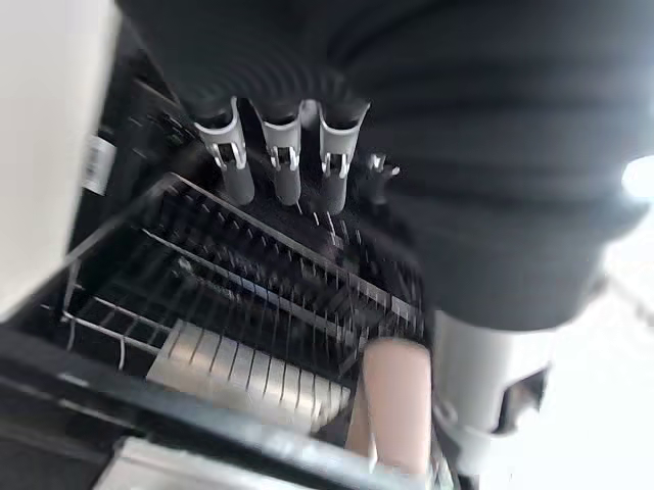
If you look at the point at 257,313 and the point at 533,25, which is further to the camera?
the point at 257,313

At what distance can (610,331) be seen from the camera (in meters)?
0.440

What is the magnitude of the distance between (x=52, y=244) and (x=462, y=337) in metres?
0.440

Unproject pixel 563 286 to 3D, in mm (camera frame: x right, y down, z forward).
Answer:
(46, 5, 62)

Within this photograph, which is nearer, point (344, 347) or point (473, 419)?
point (473, 419)

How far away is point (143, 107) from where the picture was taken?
28.7 centimetres

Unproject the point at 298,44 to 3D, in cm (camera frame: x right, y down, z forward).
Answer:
(-0.6, -4.1, 6.0)

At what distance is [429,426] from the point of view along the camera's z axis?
31.7cm

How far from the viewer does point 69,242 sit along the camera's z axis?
13.97 inches

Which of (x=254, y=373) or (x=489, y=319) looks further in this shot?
(x=254, y=373)

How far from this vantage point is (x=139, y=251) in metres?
0.380

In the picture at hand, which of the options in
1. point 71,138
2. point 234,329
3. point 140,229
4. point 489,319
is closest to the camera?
point 489,319

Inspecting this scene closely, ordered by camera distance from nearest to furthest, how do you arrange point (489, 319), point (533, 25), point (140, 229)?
point (533, 25) < point (489, 319) < point (140, 229)

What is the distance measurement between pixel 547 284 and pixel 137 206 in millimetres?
366

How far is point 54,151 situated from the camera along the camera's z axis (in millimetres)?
302

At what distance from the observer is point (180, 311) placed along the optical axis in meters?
0.416

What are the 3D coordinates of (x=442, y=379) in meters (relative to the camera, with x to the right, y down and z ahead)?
(0.033, 0.035, 0.093)

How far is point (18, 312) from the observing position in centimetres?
21.8

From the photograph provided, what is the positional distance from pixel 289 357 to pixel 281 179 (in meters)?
0.362

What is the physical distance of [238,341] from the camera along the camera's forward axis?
0.445 meters

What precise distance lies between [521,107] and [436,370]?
0.079 metres

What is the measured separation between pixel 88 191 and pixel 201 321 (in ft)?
0.644
